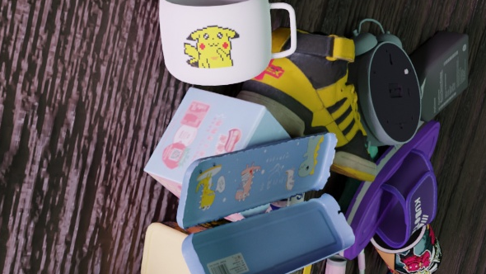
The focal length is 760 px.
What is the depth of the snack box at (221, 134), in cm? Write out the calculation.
Edge pixels: (144, 170), (263, 106)
Real size parallel to the image plane ≈ 12.6 cm
Size in pixels = √((263 − 144)² + (170 − 106)²) = 135 px
Depth = focal length × real size / size in pixels = 760 × 12.6 / 135 = 70.9 cm
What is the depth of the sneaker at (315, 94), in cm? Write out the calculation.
Edge pixels: (333, 34), (334, 172)
Real size parallel to the image plane ≈ 14.8 cm
Size in pixels = √((334 − 333)² + (172 − 34)²) = 138 px
Depth = focal length × real size / size in pixels = 760 × 14.8 / 138 = 81.5 cm
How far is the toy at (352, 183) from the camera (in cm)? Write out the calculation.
Edge pixels: (377, 146), (340, 209)
Real size parallel to the image plane ≈ 9.3 cm
Size in pixels = √((377 − 340)² + (209 − 146)²) = 73 px
Depth = focal length × real size / size in pixels = 760 × 9.3 / 73 = 96.8 cm
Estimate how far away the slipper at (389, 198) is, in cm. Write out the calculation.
Edge pixels: (439, 124), (342, 256)
Real size parallel to the image plane ≈ 21.6 cm
Size in pixels = √((439 − 342)² + (256 − 124)²) = 164 px
Depth = focal length × real size / size in pixels = 760 × 21.6 / 164 = 100.1 cm
